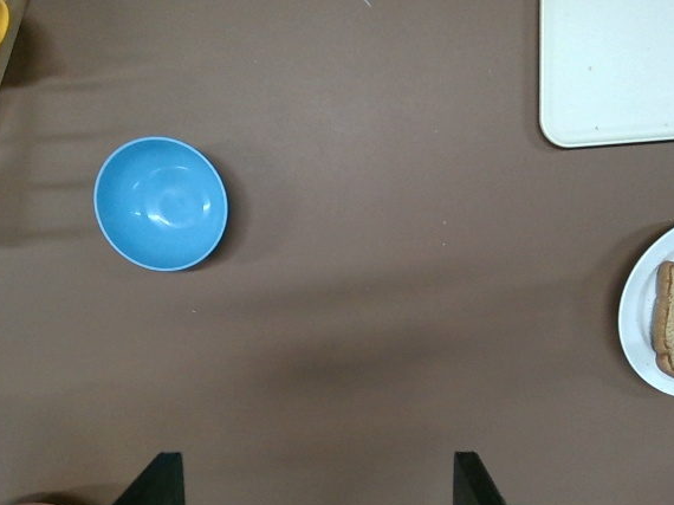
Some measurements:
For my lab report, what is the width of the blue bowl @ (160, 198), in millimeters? Approximately 133mm.
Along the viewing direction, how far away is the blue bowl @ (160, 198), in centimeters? Approximately 50.3cm.
